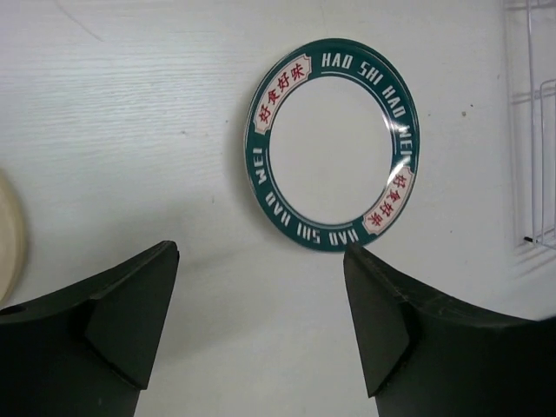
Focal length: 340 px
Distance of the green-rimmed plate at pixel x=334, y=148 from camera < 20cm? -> no
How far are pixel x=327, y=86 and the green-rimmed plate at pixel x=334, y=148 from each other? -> 5.7cm
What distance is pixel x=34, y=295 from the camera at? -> 24.2cm
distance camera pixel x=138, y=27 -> 24.7cm
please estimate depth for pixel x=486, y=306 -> 45.4cm
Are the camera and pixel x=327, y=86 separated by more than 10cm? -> yes
